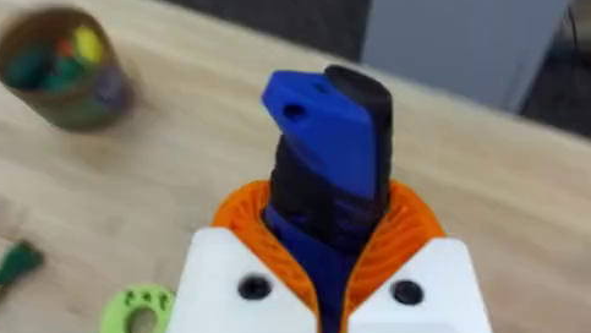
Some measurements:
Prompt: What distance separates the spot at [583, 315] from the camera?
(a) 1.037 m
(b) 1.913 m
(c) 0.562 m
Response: (c) 0.562 m

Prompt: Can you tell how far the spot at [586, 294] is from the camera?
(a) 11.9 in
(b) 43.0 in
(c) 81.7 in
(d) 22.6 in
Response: (d) 22.6 in

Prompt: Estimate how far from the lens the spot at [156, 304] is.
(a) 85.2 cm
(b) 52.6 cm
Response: (b) 52.6 cm

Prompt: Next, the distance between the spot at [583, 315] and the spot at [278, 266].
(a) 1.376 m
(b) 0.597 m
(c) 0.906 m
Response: (b) 0.597 m

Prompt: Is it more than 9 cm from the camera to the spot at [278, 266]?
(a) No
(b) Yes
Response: (b) Yes

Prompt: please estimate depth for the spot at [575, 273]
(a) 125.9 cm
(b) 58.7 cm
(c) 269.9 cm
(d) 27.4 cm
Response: (b) 58.7 cm

